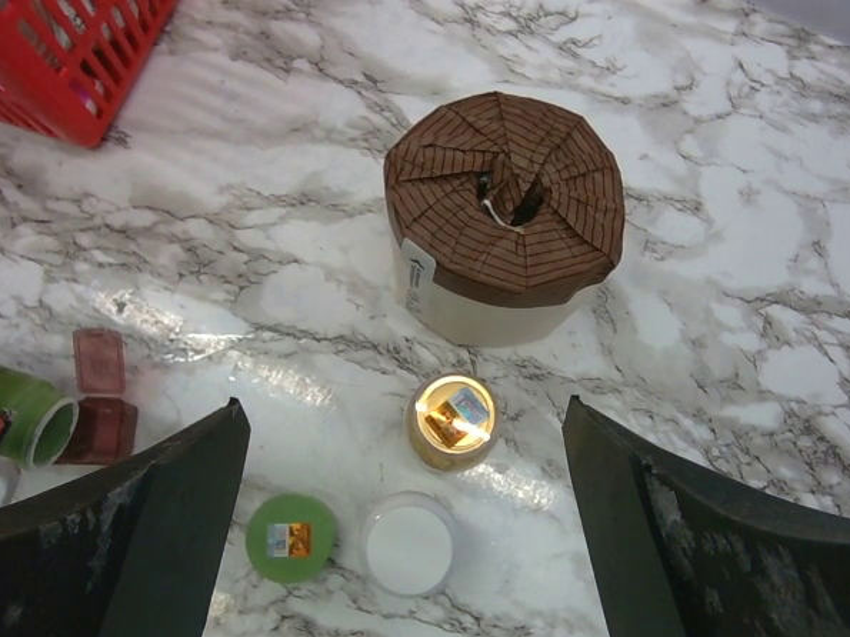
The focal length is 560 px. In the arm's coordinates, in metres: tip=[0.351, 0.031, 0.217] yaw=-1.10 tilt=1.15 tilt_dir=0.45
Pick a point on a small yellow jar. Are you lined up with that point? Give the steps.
Small yellow jar: pixel (453, 417)
Spot straight below the gripper: (405, 468)
Error right in the picture ≈ 0.022 m
Error up in the picture ≈ 0.017 m
Picture right, in the arm's axes = (cos(yaw), sin(yaw)) = (cos(-1.10), sin(-1.10)) = (0.454, -0.891)
Picture up, in the arm's axes = (-sin(yaw), cos(yaw)) = (0.891, 0.454)
Move = error right × picture right + error up × picture up = 0.022 × (0.454, -0.891) + 0.017 × (0.891, 0.454) = (0.025, -0.012) m
New position = tip + move = (0.351, 0.031) + (0.025, -0.012) = (0.376, 0.019) m
Distance to move = √(0.025² + (-0.012)²) = 0.028 m
Lined up (within 0.02 m)? 0.028 ≥ 0.02, so no
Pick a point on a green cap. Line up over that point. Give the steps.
Green cap: pixel (290, 532)
Spot straight below the gripper: (405, 468)
Error right in the picture ≈ -0.065 m
Error up in the picture ≈ -0.035 m
Picture right, in the arm's axes = (cos(yaw), sin(yaw)) = (cos(-1.10), sin(-1.10)) = (0.454, -0.891)
Picture up, in the arm's axes = (-sin(yaw), cos(yaw)) = (0.891, 0.454)
Move = error right × picture right + error up × picture up = -0.065 × (0.454, -0.891) + (-0.035) × (0.891, 0.454) = (-0.061, 0.042) m
New position = tip + move = (0.351, 0.031) + (-0.061, 0.042) = (0.290, 0.073) m
Distance to move = √((-0.061)² + 0.042²) = 0.074 m
Lined up to begin with (within 0.02 m)? 0.074 ≥ 0.02, so no
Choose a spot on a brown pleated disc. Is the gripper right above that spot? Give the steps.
Brown pleated disc: pixel (503, 184)
Spot straight below the gripper: (405, 468)
Error right in the picture ≈ 0.047 m
Error up in the picture ≈ 0.126 m
Picture right, in the arm's axes = (cos(yaw), sin(yaw)) = (cos(-1.10), sin(-1.10)) = (0.454, -0.891)
Picture up, in the arm's axes = (-sin(yaw), cos(yaw)) = (0.891, 0.454)
Move = error right × picture right + error up × picture up = 0.047 × (0.454, -0.891) + 0.126 × (0.891, 0.454) = (0.134, 0.015) m
New position = tip + move = (0.351, 0.031) + (0.134, 0.015) = (0.485, 0.046) m
Distance to move = √(0.134² + 0.015²) = 0.135 m
Lined up (within 0.02 m)? 0.135 ≥ 0.02, so no
